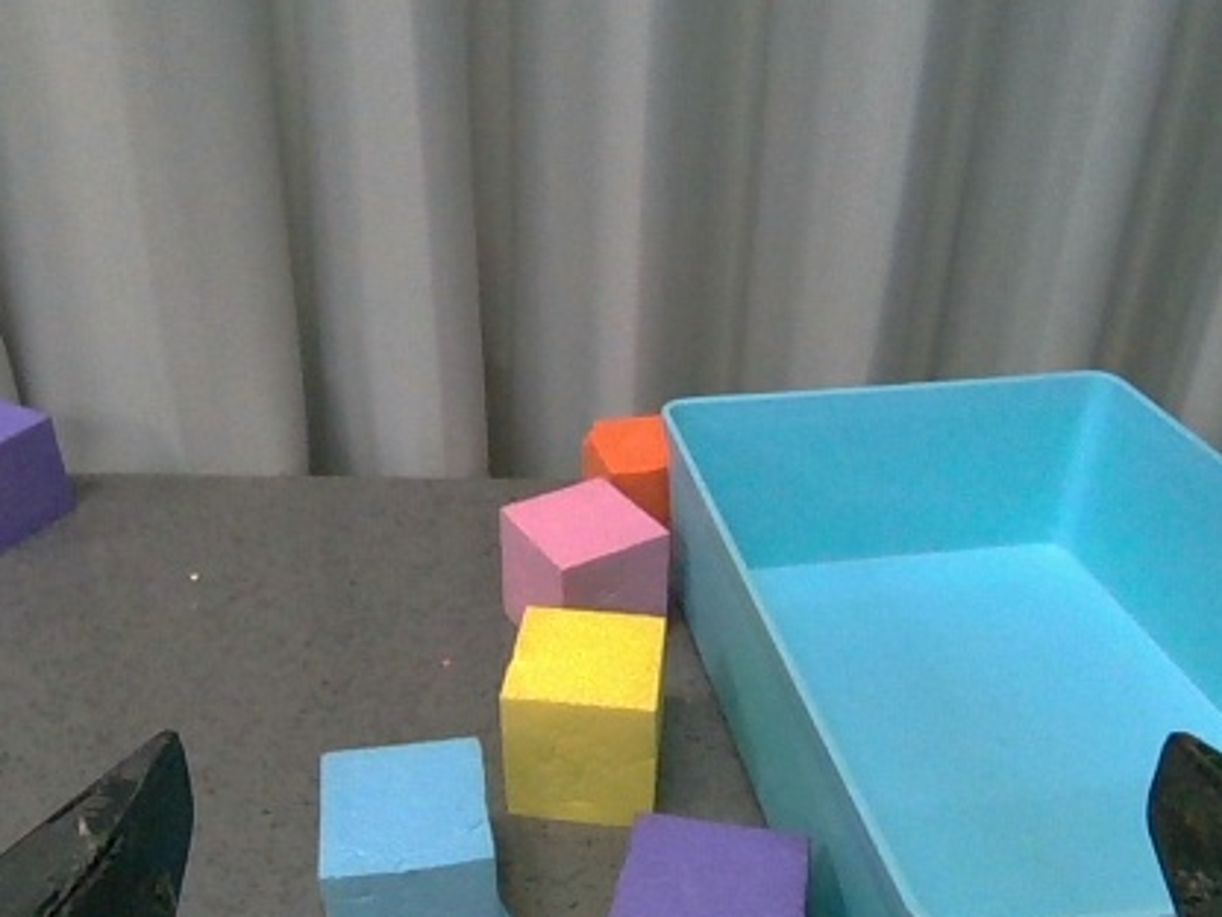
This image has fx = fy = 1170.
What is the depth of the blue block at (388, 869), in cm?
37.3
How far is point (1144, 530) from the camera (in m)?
0.573
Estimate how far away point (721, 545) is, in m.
0.468
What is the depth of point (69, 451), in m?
0.738
